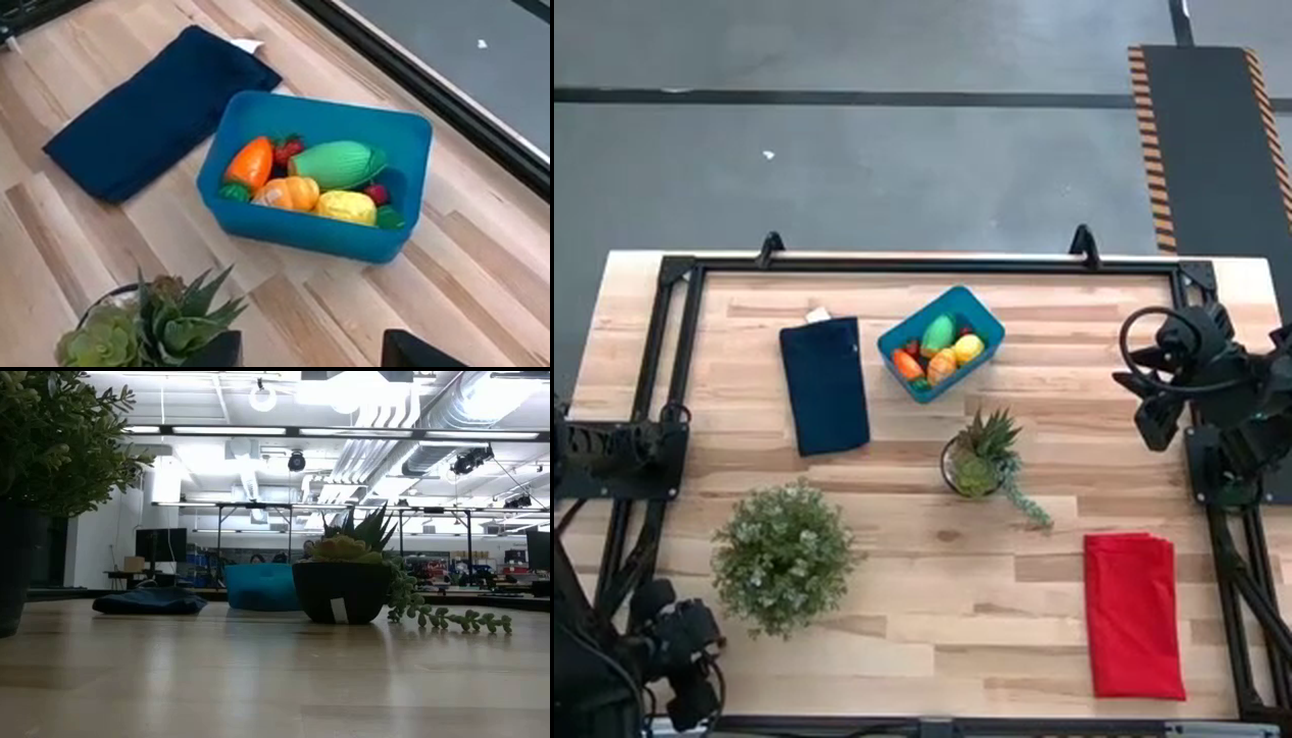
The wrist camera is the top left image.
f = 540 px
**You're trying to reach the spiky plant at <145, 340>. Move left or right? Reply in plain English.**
Hmm, left.

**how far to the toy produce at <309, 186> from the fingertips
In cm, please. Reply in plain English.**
37.2 cm away.

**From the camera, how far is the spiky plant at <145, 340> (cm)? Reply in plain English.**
The camera is 37.3 cm from the spiky plant at <145, 340>.

